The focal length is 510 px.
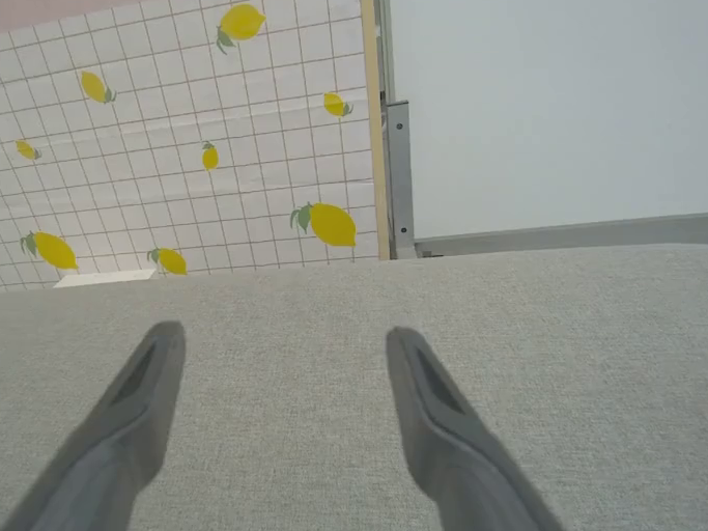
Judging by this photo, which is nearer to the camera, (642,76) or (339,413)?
(339,413)

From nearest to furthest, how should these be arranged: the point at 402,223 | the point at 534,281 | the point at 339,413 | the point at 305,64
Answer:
1. the point at 339,413
2. the point at 534,281
3. the point at 305,64
4. the point at 402,223

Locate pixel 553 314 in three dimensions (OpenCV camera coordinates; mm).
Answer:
(129, 33, 361)

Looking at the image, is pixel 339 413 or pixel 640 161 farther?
pixel 640 161

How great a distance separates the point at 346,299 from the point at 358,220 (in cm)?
56.7

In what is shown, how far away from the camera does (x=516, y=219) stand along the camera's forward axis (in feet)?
3.77

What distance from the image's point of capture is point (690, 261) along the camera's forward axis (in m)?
0.42

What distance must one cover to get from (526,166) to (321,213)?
432mm

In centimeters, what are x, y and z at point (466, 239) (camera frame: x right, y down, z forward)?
(24.1, -5.5, 117.1)

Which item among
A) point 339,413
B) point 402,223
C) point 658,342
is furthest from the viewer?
point 402,223

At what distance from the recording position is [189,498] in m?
0.23

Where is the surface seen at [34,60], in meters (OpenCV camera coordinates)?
(-0.553, -0.362, 0.833)

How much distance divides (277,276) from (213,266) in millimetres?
577

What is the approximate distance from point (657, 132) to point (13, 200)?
1.26 meters

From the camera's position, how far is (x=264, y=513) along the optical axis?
225 millimetres

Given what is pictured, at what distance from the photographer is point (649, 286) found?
0.39m

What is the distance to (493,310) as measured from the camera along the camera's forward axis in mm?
371

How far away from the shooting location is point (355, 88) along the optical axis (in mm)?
858

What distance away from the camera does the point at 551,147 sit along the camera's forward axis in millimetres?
1083

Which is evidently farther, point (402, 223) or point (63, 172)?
point (402, 223)

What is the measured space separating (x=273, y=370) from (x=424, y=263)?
0.19m

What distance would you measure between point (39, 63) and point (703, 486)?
102.1 centimetres

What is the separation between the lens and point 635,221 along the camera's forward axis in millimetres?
1145
